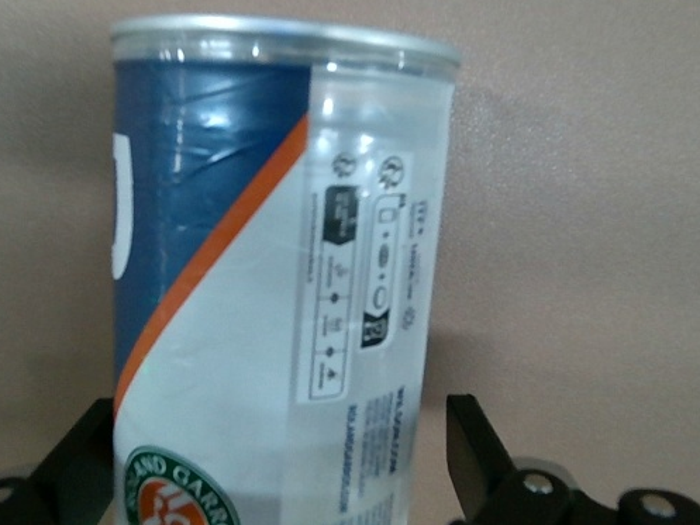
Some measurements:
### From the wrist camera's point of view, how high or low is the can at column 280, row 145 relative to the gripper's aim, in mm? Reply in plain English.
That's 78 millimeters up, gripper frame.

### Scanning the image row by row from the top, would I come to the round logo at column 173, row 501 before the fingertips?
No.

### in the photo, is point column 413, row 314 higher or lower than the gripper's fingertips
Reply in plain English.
In the photo, point column 413, row 314 appears higher than the gripper's fingertips.

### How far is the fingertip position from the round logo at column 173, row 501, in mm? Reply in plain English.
I estimate 62 millimeters.

